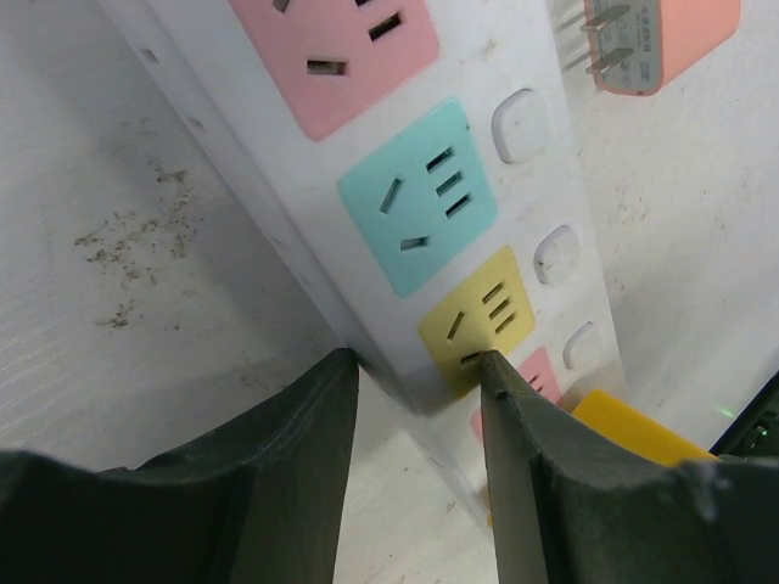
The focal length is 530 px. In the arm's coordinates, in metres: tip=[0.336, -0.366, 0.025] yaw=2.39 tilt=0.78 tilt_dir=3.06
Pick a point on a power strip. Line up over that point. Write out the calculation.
Power strip: pixel (388, 142)
Going straight down, the gripper lands at: (416, 358)
Offset right in the picture ≈ -0.016 m
Offset up in the picture ≈ 0.062 m
Picture right, in the arm's axes = (cos(yaw), sin(yaw)) = (cos(2.39), sin(2.39)) = (-0.731, 0.683)
Picture up, in the arm's axes = (-sin(yaw), cos(yaw)) = (-0.683, -0.731)
Move = offset right × picture right + offset up × picture up = -0.016 × (-0.731, 0.683) + 0.062 × (-0.683, -0.731) = (-0.031, -0.056) m
New position = tip + move = (0.336, -0.366) + (-0.031, -0.056) = (0.305, -0.422) m
Length of the move = √((-0.031)² + (-0.056)²) = 0.064 m
Lined up already (within 0.02 m)? 0.064 ≥ 0.02, so no
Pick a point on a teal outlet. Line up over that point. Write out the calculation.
Teal outlet: pixel (416, 197)
Going straight down, the gripper lands at: (416, 358)
Offset right in the picture ≈ -0.009 m
Offset up in the picture ≈ 0.051 m
Picture right, in the arm's axes = (cos(yaw), sin(yaw)) = (cos(2.39), sin(2.39)) = (-0.731, 0.683)
Picture up, in the arm's axes = (-sin(yaw), cos(yaw)) = (-0.683, -0.731)
Move = offset right × picture right + offset up × picture up = -0.009 × (-0.731, 0.683) + 0.051 × (-0.683, -0.731) = (-0.028, -0.043) m
New position = tip + move = (0.336, -0.366) + (-0.028, -0.043) = (0.308, -0.409) m
Length of the move = √((-0.028)² + (-0.043)²) = 0.051 m
Lined up already (within 0.02 m)? 0.051 ≥ 0.02, so no
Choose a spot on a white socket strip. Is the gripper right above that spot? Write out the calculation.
White socket strip: pixel (280, 169)
Going straight down, the gripper lands at: (416, 358)
Offset right in the picture ≈ -0.038 m
Offset up in the picture ≈ 0.060 m
Picture right, in the arm's axes = (cos(yaw), sin(yaw)) = (cos(2.39), sin(2.39)) = (-0.731, 0.683)
Picture up, in the arm's axes = (-sin(yaw), cos(yaw)) = (-0.683, -0.731)
Move = offset right × picture right + offset up × picture up = -0.038 × (-0.731, 0.683) + 0.060 × (-0.683, -0.731) = (-0.013, -0.070) m
New position = tip + move = (0.336, -0.366) + (-0.013, -0.070) = (0.323, -0.436) m
Length of the move = √((-0.013)² + (-0.070)²) = 0.071 m
Lined up (within 0.02 m)? 0.071 ≥ 0.02, so no
